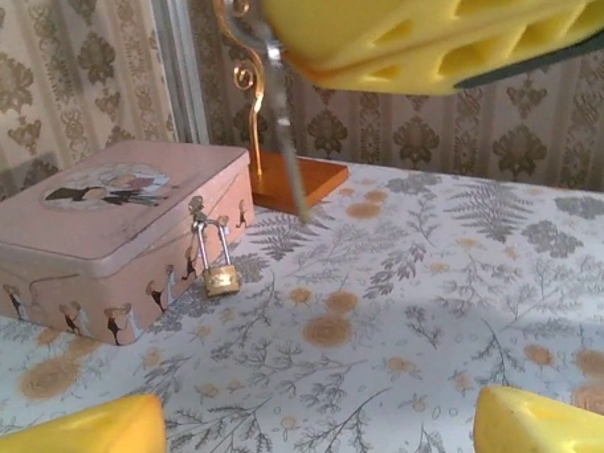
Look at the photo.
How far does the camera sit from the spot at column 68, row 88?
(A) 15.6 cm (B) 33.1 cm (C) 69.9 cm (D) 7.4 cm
(C) 69.9 cm

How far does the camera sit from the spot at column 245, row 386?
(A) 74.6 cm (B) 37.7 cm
(B) 37.7 cm

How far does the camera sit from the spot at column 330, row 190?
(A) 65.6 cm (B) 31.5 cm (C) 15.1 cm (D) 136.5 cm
(A) 65.6 cm

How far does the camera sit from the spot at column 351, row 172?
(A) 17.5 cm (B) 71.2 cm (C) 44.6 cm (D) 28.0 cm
(B) 71.2 cm

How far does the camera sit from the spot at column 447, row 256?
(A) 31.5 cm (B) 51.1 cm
(B) 51.1 cm

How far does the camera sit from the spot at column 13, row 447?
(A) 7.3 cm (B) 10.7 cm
(A) 7.3 cm

